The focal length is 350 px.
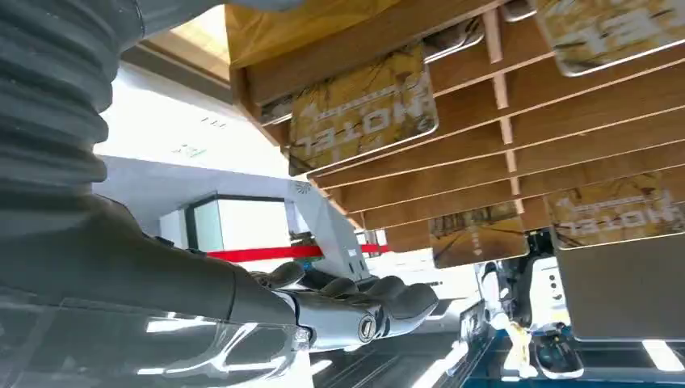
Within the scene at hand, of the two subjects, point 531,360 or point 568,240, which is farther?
point 531,360

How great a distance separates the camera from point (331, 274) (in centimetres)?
151.5

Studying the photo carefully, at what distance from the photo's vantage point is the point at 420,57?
118 mm

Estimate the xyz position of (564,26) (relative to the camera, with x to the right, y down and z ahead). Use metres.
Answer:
(0.060, -0.046, 0.094)

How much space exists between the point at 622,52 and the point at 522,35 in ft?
0.15

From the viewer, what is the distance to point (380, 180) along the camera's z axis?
0.21 m

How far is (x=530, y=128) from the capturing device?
0.17 m

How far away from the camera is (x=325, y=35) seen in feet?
0.44

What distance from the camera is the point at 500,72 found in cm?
13.1

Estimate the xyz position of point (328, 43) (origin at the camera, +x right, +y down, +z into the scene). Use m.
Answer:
(-0.006, -0.059, 0.135)

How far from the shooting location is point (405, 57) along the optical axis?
0.12 m

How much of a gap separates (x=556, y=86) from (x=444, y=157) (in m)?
0.06

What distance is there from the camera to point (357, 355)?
6937 mm

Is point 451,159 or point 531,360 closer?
point 451,159

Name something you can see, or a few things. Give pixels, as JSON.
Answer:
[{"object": "rack", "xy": [452, 170]}]

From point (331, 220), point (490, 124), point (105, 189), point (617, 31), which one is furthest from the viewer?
point (105, 189)

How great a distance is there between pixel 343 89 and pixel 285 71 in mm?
30

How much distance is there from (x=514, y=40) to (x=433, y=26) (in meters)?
0.04
